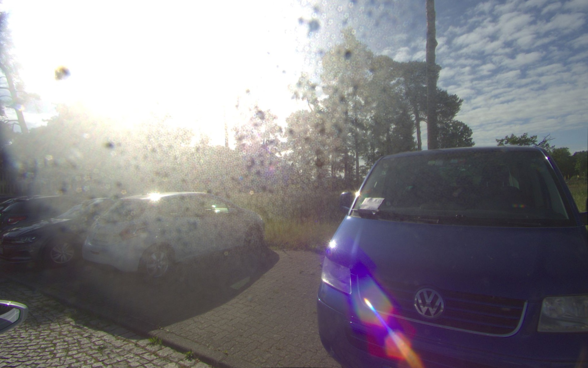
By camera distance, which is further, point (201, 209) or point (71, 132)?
point (71, 132)

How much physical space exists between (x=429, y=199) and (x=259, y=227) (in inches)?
188

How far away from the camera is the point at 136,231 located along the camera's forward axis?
4869mm

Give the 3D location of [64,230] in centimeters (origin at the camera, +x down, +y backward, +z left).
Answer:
(84, -643, 493)

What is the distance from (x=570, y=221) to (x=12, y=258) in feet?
29.2

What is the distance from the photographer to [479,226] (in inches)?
84.6

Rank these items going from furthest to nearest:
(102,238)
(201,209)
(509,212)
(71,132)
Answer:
(71,132), (201,209), (102,238), (509,212)

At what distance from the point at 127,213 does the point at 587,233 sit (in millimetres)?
6032

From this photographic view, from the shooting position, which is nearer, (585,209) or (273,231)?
(585,209)

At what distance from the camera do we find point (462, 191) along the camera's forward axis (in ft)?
16.6

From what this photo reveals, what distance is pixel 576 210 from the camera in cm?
211

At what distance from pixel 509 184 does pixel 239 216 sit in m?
5.15

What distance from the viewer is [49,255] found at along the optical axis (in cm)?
626

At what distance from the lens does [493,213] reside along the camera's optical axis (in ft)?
7.62

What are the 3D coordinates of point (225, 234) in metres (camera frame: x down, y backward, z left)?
(0.92, -6.48, 1.49)

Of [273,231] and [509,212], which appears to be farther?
[273,231]

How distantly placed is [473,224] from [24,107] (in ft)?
133

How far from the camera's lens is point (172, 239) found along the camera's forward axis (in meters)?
5.40

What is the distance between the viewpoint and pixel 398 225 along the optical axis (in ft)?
7.73

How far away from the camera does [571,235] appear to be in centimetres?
190

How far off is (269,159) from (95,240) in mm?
56566

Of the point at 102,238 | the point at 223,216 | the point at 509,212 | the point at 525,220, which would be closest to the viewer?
the point at 525,220

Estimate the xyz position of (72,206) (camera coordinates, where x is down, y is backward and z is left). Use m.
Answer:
(0.42, -7.78, 5.75)
